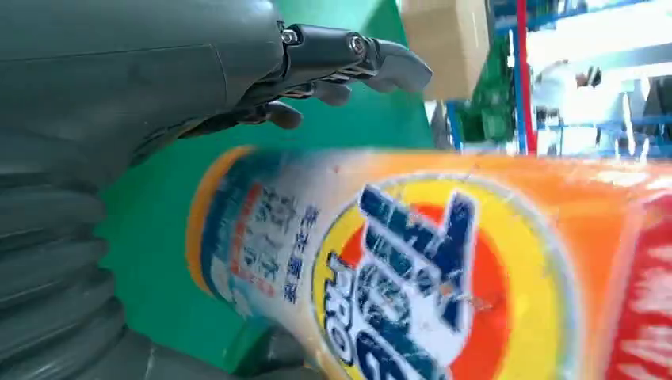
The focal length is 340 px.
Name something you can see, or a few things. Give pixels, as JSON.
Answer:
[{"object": "label", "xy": [411, 269]}]

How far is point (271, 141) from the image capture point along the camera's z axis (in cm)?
35.4
